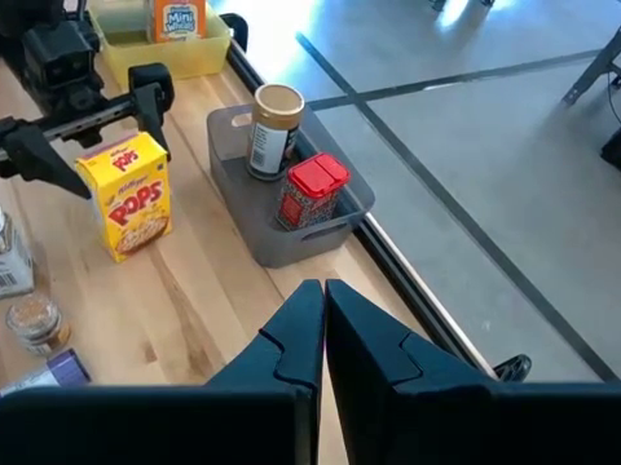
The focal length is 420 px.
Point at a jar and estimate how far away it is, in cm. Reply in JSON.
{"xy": [36, 322], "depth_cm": 34.4}
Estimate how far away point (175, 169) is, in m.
0.54
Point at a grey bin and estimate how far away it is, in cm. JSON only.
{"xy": [281, 246], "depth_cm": 44.5}
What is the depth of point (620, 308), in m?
1.73
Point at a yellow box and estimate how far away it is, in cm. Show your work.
Position in the image: (122, 172)
Opposite edges: (96, 210), (168, 182)
Apparent size = √((168 - 96)² + (210 - 182)²) = 77 px
True size ≈ 7.2 cm
Depth = focal length × true size / apparent size = 420 × 7.2 / 77 = 39.3 cm
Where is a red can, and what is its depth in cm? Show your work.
Position in the image: (317, 176)
Opposite edges: (286, 180), (335, 204)
Apparent size = √((335 - 286)² + (204 - 180)²) = 55 px
True size ≈ 6.2 cm
Depth = focal length × true size / apparent size = 420 × 6.2 / 55 = 47.3 cm
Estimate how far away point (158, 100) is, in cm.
42.9
